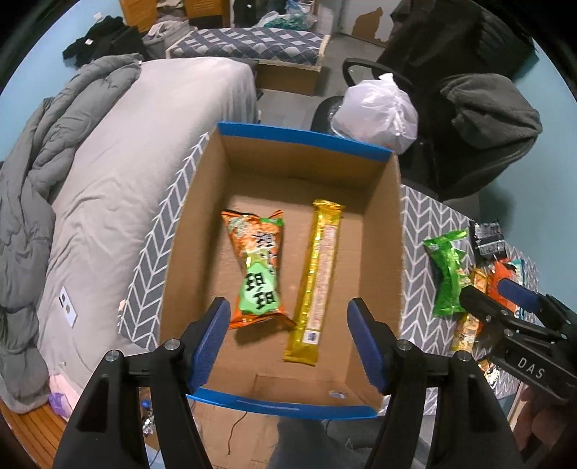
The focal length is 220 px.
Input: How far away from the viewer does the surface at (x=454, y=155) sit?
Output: 473 mm
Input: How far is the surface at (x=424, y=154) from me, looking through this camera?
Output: 659 mm
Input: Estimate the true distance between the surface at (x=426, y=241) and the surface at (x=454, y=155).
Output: 389 mm
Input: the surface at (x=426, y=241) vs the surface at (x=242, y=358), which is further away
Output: the surface at (x=426, y=241)
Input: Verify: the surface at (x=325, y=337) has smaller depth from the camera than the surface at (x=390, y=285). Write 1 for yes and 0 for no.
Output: 0
